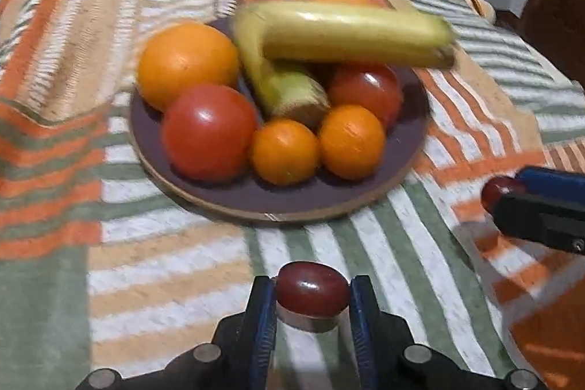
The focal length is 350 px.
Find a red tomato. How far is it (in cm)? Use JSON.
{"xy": [210, 126], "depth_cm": 15.5}
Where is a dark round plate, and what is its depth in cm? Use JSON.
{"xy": [324, 196], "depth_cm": 17.9}
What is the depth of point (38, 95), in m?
0.19
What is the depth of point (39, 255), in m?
0.15
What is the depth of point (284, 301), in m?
0.12
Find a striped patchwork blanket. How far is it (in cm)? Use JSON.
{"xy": [21, 258], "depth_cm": 14.3}
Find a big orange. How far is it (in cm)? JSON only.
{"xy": [191, 53], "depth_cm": 17.7}
